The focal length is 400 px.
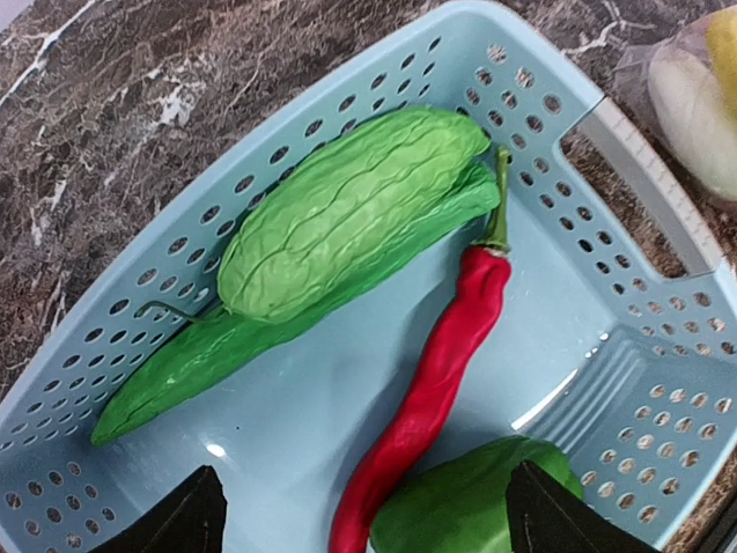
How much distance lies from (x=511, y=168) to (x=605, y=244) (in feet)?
0.191

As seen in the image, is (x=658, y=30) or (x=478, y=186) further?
(x=658, y=30)

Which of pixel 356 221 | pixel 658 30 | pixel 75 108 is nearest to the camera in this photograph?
pixel 356 221

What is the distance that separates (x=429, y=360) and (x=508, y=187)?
9.7cm

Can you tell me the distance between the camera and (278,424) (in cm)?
17.7

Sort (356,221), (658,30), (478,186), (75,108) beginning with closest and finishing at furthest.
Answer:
(356,221) → (478,186) → (75,108) → (658,30)

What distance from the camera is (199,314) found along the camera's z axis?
168mm

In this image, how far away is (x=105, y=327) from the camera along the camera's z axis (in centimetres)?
11.5

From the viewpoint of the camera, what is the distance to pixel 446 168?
140 mm

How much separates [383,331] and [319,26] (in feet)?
0.606

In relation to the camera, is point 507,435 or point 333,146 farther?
point 507,435

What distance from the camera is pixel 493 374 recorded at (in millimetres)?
184

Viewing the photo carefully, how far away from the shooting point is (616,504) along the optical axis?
133 millimetres

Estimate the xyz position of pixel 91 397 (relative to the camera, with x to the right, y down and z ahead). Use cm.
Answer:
(-12.7, 5.6, 14.6)

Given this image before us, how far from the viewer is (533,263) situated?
192 mm

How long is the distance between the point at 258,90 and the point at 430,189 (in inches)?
5.01

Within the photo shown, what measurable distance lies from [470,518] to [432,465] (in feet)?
0.172

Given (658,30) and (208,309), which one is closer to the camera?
(208,309)

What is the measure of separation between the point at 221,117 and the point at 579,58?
236mm

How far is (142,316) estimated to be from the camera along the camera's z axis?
131 mm

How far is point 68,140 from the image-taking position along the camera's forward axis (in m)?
0.192

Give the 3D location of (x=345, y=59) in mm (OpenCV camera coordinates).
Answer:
(-13, -126, 207)

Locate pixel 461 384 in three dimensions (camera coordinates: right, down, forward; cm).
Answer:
(4.5, 5.2, 18.3)
